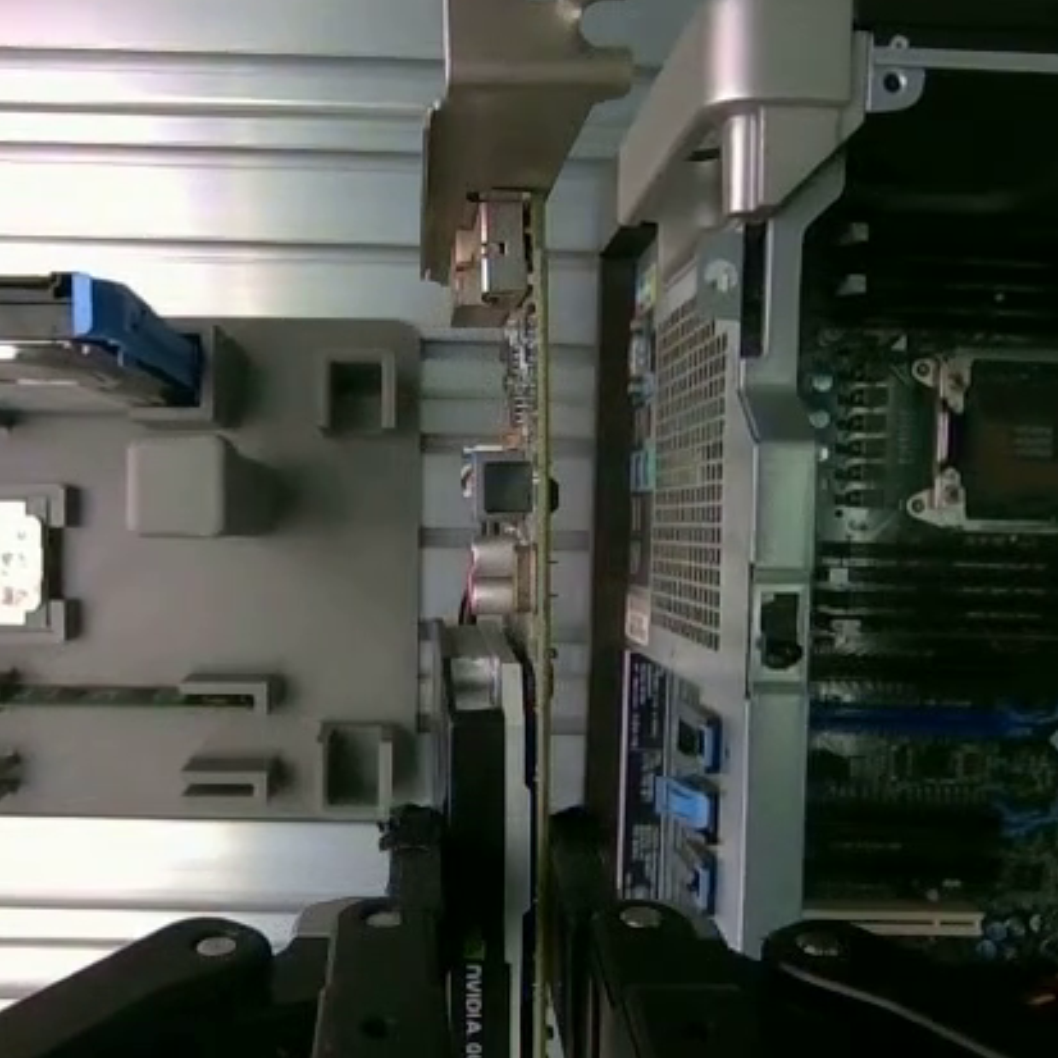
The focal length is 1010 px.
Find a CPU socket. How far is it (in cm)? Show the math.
Location: (1031, 454)
Edge pixels: (1023, 532), (1026, 353)
Apparent size = √((1026 - 1023)² + (532 - 353)²) = 179 px
Actual size ≈ 7.4 cm
Depth = focal length × actual size / apparent size = 1010 × 7.4 / 179 = 41.8 cm
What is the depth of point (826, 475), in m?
0.41
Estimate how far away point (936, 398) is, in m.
0.41
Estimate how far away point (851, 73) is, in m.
0.26
